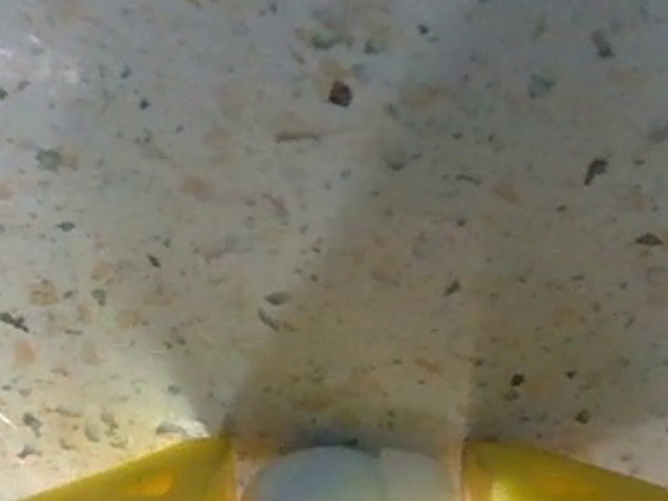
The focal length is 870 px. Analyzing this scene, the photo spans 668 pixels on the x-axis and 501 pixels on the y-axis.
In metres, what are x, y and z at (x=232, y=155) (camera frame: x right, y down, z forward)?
(-0.008, -0.008, 0.072)

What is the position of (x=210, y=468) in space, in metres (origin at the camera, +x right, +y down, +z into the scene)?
(-0.012, 0.020, 0.084)

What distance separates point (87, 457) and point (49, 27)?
0.166ft

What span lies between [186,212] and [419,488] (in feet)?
0.126

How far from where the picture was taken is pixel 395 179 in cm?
7.2

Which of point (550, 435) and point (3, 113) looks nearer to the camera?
point (3, 113)

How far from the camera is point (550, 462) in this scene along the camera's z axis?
0.084 m

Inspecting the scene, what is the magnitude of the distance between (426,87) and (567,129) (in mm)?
12

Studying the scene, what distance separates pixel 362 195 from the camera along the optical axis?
7.3 centimetres

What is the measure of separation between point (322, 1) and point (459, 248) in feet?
0.084

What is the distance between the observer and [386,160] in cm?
7.1

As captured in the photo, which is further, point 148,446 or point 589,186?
point 148,446

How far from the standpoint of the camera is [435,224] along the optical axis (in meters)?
0.075

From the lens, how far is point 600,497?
0.252ft

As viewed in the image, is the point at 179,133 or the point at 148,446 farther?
the point at 148,446

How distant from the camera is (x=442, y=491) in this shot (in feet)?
0.302

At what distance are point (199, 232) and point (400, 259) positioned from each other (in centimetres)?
1.8

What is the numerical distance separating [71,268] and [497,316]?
1.55 inches

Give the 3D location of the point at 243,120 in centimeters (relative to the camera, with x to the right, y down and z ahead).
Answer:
(-0.7, -1.1, 7.0)

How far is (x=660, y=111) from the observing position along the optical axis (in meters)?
0.067

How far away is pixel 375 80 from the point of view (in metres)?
0.067
